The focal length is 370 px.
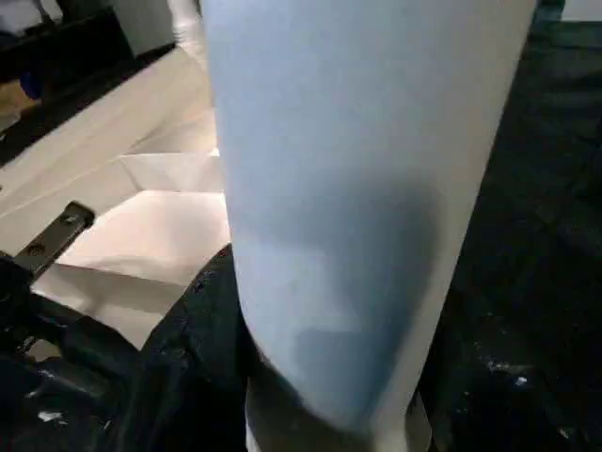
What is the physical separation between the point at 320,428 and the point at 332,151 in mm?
55

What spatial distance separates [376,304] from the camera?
0.061 m

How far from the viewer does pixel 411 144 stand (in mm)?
49

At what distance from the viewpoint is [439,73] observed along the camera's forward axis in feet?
0.148

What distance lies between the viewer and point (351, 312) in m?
0.061

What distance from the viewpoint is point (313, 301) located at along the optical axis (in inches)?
2.39

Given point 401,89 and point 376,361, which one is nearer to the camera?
point 401,89

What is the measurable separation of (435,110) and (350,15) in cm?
1.6

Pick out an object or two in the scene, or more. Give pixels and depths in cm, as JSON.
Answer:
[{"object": "leg", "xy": [366, 198], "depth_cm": 5.3}]

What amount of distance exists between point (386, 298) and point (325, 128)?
2.9cm

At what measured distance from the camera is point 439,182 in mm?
53

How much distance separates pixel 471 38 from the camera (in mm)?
44

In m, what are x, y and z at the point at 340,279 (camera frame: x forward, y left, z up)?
(0.059, -0.006, -0.008)

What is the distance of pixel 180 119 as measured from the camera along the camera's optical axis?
482mm

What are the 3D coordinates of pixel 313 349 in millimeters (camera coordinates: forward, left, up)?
(65, -2, -21)
